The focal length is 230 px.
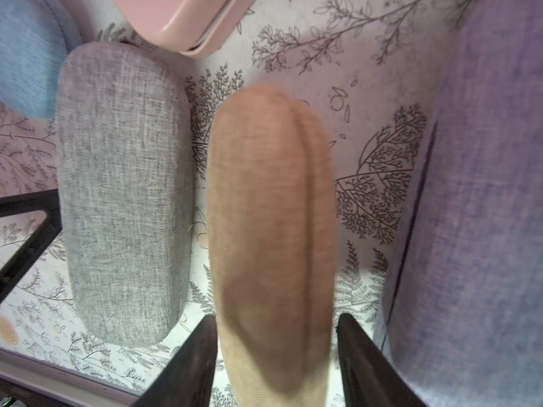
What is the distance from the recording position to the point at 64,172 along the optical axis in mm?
110

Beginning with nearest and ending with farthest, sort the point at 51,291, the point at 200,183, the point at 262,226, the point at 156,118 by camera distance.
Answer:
the point at 262,226, the point at 156,118, the point at 200,183, the point at 51,291

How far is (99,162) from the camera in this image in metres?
0.107

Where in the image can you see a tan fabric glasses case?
(272, 212)

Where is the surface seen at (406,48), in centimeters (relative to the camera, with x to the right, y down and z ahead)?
(5.9, -6.4, 9.9)

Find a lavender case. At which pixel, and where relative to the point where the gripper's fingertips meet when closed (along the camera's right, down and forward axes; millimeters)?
[500,212], offset (69, -47, -26)

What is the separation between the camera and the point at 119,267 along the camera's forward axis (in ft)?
0.396

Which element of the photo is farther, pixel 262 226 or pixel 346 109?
pixel 346 109

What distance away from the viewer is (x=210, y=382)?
0.088 meters

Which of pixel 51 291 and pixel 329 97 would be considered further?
pixel 51 291

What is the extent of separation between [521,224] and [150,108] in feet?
0.466

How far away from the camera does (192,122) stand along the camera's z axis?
0.123m

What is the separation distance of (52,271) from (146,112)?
153 millimetres

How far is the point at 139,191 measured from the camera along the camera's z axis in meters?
0.109

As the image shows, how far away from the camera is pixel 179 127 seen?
0.107 meters

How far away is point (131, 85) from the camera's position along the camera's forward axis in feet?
0.329

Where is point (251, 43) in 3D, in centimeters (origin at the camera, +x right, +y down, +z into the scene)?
(-1.0, -7.2, 11.1)

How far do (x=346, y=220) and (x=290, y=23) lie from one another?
0.308 feet

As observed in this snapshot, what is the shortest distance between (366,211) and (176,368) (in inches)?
3.96
